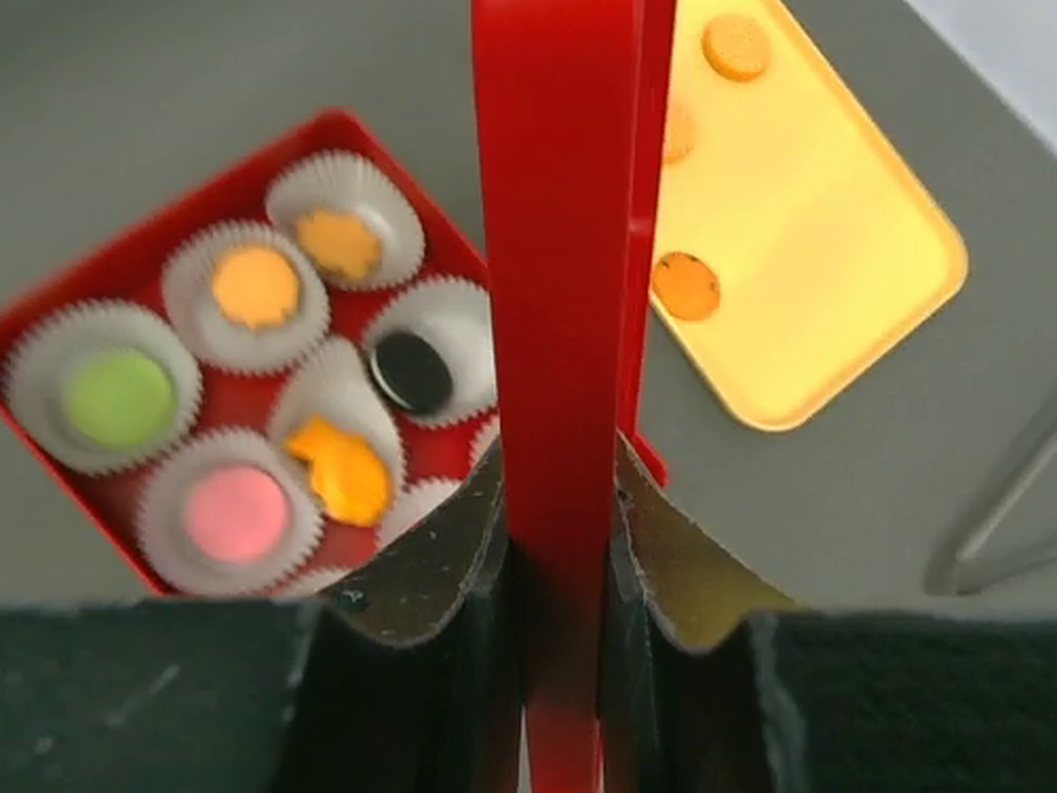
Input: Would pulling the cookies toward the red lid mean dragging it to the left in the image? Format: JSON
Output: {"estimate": "no"}
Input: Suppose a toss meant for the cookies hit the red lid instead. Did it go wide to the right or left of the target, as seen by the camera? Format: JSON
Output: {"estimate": "right"}
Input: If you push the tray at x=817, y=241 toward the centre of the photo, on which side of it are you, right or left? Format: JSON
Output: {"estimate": "right"}
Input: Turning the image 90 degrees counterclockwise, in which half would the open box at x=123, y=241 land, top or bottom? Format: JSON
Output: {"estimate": "bottom"}
